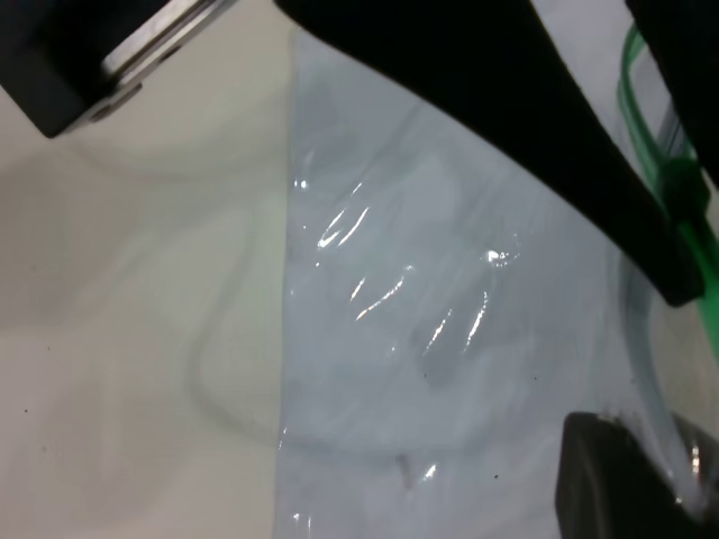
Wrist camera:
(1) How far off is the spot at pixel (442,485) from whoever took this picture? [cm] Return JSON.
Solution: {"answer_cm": 24.9}
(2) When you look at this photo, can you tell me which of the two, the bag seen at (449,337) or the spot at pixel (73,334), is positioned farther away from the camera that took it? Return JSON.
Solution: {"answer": "spot at pixel (73,334)"}
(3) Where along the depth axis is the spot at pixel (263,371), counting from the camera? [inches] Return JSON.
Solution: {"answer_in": 11.7}
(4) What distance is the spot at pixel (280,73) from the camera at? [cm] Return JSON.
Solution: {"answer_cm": 36.2}
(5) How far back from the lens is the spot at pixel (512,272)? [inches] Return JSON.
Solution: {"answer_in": 10.6}
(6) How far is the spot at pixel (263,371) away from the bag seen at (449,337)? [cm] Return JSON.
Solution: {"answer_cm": 8.4}
